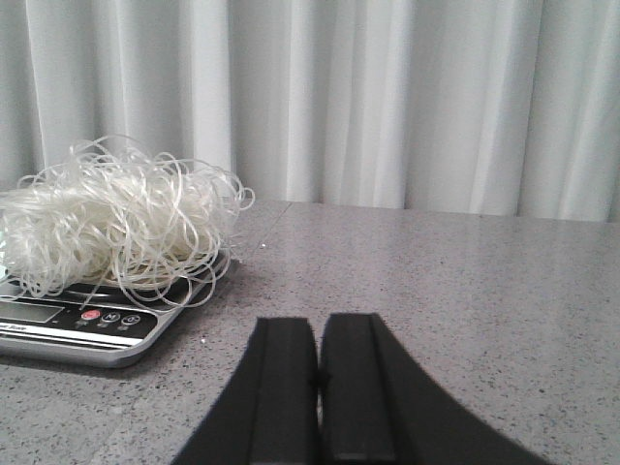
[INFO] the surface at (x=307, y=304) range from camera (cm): 40
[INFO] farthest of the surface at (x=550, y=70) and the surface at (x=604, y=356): surface at (x=550, y=70)
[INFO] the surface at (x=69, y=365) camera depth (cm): 31
